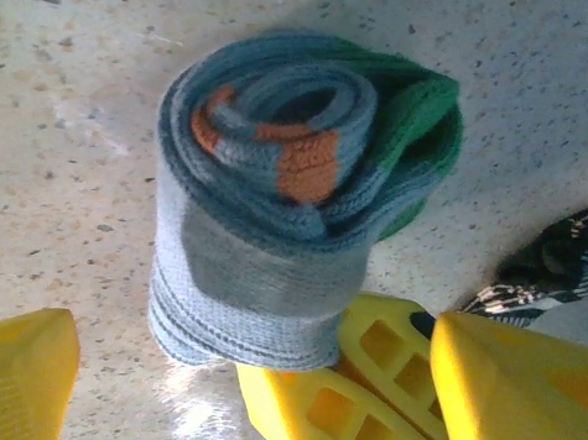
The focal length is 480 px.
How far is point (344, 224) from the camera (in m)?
0.096
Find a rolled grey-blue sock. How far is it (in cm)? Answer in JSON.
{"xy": [284, 199], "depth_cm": 9.0}
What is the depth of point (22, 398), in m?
0.073
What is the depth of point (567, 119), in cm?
17.8
